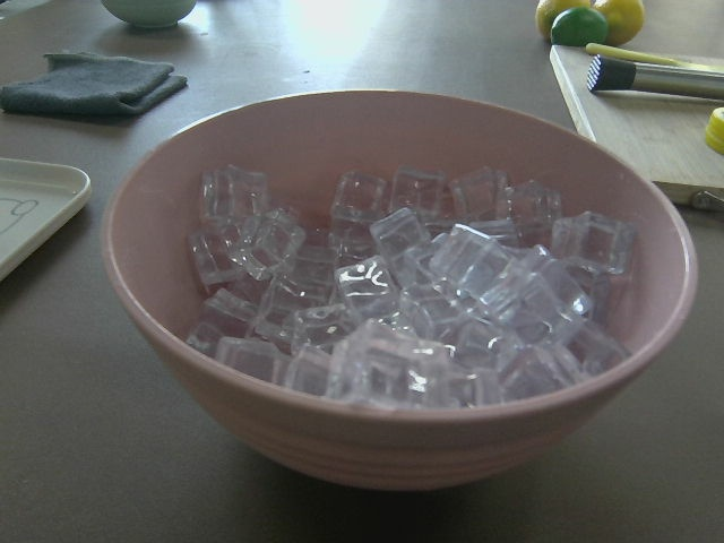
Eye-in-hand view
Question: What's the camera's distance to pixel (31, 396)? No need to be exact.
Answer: Seen from the camera, pixel (31, 396) lies at a depth of 23 centimeters.

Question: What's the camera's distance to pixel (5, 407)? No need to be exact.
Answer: Seen from the camera, pixel (5, 407) lies at a depth of 23 centimeters.

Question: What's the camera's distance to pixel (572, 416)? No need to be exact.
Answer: Seen from the camera, pixel (572, 416) lies at a depth of 14 centimeters.

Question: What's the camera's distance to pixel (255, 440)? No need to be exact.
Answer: Seen from the camera, pixel (255, 440) lies at a depth of 15 centimeters.

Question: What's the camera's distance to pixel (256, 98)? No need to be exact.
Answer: Seen from the camera, pixel (256, 98) lies at a depth of 50 centimeters.

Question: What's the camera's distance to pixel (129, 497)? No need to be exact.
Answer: Seen from the camera, pixel (129, 497) lies at a depth of 20 centimeters.

